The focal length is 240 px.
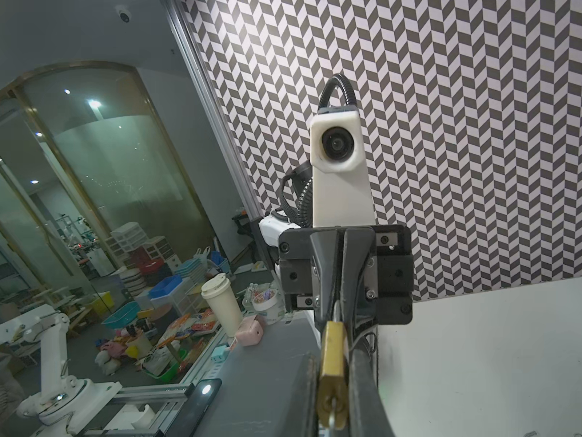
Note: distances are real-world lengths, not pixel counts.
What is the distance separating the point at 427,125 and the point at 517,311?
0.466 m

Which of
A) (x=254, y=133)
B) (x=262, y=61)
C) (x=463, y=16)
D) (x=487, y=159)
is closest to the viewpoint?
(x=463, y=16)

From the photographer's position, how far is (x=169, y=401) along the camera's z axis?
2.235ft

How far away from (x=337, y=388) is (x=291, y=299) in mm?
118

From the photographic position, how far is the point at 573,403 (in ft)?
0.999

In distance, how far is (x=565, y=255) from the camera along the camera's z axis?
0.534 m

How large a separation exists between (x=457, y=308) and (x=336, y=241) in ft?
1.987

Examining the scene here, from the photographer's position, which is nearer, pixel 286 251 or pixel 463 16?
pixel 286 251

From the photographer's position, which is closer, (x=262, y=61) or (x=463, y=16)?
(x=463, y=16)

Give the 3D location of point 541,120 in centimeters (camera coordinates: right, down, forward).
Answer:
(56.8, -21.3, 48.1)

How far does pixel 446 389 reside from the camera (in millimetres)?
408

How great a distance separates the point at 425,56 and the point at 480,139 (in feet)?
0.731

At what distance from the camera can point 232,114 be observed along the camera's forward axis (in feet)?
2.330

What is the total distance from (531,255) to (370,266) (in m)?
0.726

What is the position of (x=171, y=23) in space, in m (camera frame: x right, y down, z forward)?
(-0.283, -0.444, 0.671)

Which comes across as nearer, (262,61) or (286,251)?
(286,251)

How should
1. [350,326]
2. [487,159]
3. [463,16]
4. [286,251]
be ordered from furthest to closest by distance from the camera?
[487,159], [463,16], [286,251], [350,326]

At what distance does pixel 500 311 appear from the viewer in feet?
1.640

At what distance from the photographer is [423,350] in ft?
1.636

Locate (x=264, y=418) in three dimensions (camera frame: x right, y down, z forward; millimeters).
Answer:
(-56, 407, 516)

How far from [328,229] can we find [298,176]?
3.94 inches

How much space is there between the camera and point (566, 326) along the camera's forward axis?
0.406 metres

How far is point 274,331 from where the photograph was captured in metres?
0.766
